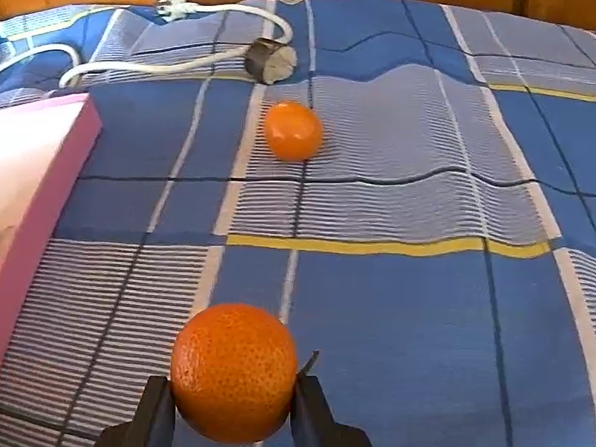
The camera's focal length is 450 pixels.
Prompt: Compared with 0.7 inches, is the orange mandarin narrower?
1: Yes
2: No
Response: 2: No

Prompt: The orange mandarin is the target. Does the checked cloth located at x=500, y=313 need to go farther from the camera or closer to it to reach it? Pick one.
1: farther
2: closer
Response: 2: closer

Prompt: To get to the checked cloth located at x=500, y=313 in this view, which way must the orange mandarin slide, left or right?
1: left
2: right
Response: 2: right

